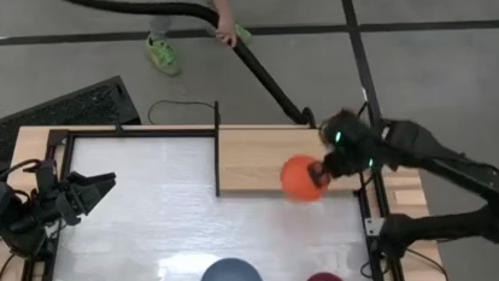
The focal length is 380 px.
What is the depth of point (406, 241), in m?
0.890
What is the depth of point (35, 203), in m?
0.684
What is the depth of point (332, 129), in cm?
72.4
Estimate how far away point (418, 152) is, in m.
0.656
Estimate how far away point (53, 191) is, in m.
0.680
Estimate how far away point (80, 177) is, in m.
0.744
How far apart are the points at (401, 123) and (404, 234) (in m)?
0.316
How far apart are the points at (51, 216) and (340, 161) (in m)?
0.587
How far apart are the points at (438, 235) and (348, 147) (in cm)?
29.9
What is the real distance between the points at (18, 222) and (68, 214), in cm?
12.0
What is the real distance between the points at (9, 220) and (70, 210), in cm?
11.5
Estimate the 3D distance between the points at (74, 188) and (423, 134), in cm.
61.6
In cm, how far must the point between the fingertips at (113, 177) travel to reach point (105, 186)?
3.7
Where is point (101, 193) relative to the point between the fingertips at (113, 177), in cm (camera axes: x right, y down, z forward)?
-1.4, 2.9, -3.4
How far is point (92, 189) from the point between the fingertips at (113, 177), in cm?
5.5
